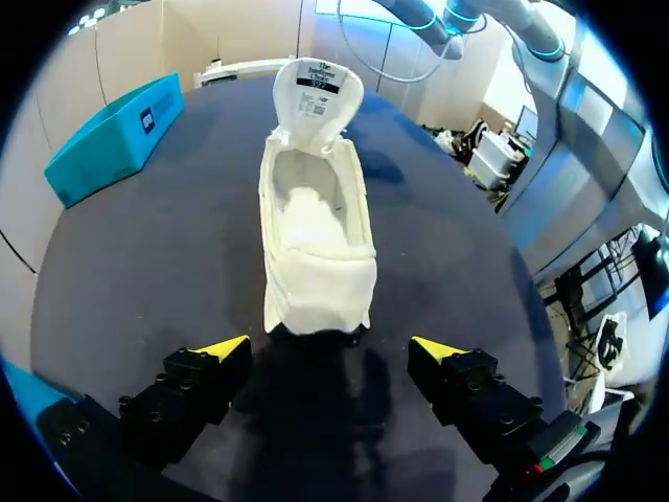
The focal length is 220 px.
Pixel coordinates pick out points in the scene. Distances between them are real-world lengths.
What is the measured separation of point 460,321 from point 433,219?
0.15 m

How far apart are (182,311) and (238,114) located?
0.46 m

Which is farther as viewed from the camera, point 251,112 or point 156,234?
point 251,112

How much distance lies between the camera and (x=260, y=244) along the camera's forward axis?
231mm

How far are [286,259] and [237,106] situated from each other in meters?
0.58

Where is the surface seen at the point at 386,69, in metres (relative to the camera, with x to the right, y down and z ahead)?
(0.497, -1.737, 1.470)

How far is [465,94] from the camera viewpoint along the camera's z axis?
1697 mm

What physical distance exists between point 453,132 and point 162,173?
9.966 ft

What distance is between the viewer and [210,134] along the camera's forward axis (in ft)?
1.16

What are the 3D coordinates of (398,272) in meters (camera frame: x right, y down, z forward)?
(0.071, 0.018, 0.232)

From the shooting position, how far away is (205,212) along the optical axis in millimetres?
246

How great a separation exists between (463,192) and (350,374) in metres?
0.35

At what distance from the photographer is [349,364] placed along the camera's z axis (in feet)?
0.58

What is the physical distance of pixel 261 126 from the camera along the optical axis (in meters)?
0.38

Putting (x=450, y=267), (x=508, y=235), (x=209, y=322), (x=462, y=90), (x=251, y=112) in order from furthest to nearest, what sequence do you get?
(x=462, y=90), (x=251, y=112), (x=508, y=235), (x=450, y=267), (x=209, y=322)

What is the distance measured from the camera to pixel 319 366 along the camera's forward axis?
0.570 ft

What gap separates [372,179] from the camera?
0.31m

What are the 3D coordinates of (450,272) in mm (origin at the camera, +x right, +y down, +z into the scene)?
(141, 20, 240)

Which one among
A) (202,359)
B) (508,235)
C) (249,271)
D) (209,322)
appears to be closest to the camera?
(202,359)

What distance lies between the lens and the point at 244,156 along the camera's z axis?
315 millimetres

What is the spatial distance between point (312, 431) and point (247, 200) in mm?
266

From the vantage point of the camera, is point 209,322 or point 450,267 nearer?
point 209,322

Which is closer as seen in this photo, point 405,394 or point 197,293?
point 405,394
